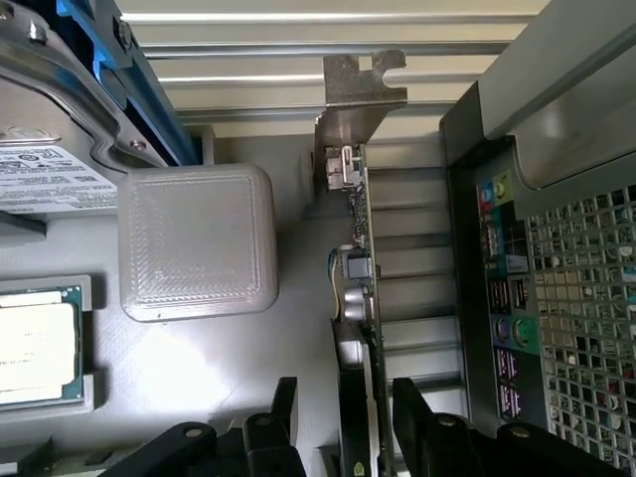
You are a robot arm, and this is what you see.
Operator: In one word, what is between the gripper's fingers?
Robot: Card
Operator: Quick check: width of the item at (199, 238)? A rough figure will do.
Robot: 3 cm
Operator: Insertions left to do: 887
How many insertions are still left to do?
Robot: 887 insertions
Operator: Please determine how far apart the gpu at (360, 298) and the port panel at (502, 298) are. A rough figure will do.
Robot: 10 cm
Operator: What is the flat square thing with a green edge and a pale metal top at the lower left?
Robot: A computer processor
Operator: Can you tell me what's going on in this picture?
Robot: A black gripper is around an upright circuit card with a metal bracket, with other computer parts and a grey rounded box lying nearby.
Operator: Which sits closer to the camera, the metal bracket at (360, 93) or the gpu at (360, 298), in this frame?
Robot: the metal bracket
